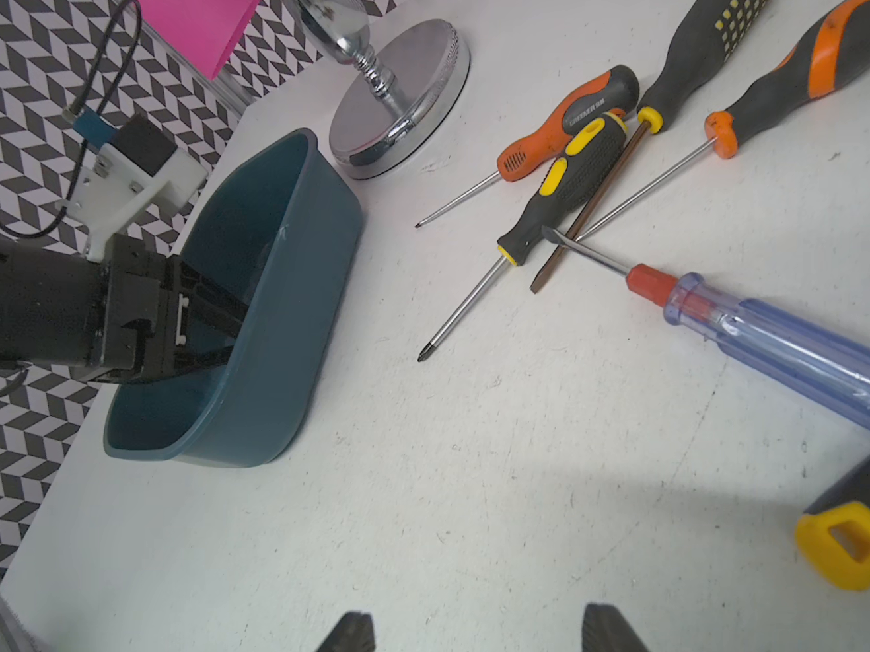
> Up or down in my own frame, to aim at the orange-handled screwdriver near column 612, row 92? Answer in a sentence.
Going by the hand-eye camera, the hand must shift toward the orange-handled screwdriver near column 612, row 92 up.
> From the jaws, how far left or right is the orange-handled screwdriver near column 612, row 92, in cm? Answer in a sentence.
Taken left-right from the claw, the orange-handled screwdriver near column 612, row 92 is located 8 cm right.
> Along the viewing direction, how far away is the orange-handled screwdriver near column 612, row 92, in cm? Answer in a sentence.
From the lens, the orange-handled screwdriver near column 612, row 92 is about 22 cm away.
